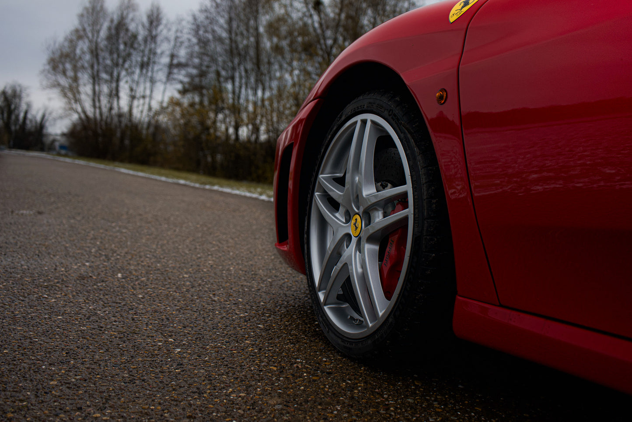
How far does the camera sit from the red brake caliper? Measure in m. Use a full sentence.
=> The red brake caliper has a depth from the camera of 1.24m.
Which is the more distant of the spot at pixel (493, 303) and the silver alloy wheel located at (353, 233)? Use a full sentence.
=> Checking the spot at pixel (493, 303) against the silver alloy wheel located at (353, 233), the farther from the camera turns out to be the silver alloy wheel located at (353, 233).
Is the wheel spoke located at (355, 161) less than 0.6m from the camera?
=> No.
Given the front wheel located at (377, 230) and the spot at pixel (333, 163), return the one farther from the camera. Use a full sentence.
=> Measured from the camera, the farther of the front wheel located at (377, 230) and the spot at pixel (333, 163) is the spot at pixel (333, 163).
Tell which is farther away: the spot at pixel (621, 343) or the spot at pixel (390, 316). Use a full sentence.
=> Measured from the camera, the farther of the spot at pixel (621, 343) and the spot at pixel (390, 316) is the spot at pixel (390, 316).
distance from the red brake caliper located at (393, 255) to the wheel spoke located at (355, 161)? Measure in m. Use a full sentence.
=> The vector from the red brake caliper located at (393, 255) to the wheel spoke located at (355, 161) has a length of 0.26m.
